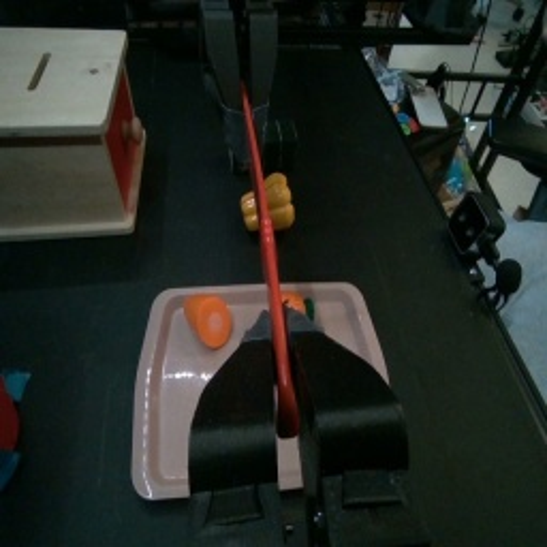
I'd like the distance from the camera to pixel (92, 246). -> 38.4 cm
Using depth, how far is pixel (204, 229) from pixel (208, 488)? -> 35.2 cm
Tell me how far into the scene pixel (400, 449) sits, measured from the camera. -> 7.4 cm
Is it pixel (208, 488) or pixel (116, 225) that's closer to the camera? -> pixel (208, 488)
